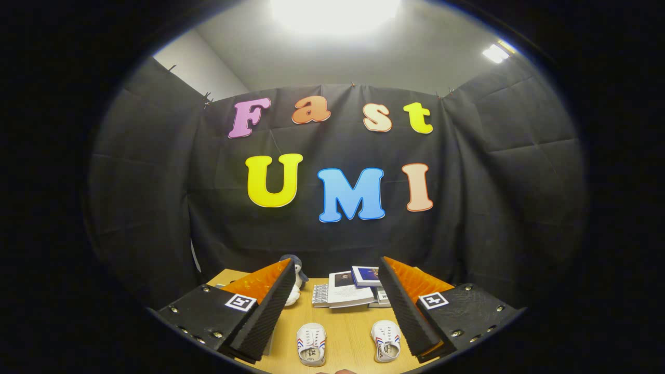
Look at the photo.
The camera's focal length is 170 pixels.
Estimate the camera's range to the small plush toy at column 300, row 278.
655 millimeters
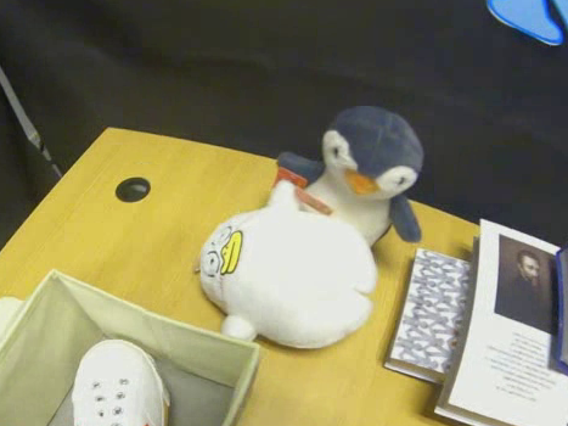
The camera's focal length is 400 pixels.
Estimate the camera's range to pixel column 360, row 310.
382 millimeters
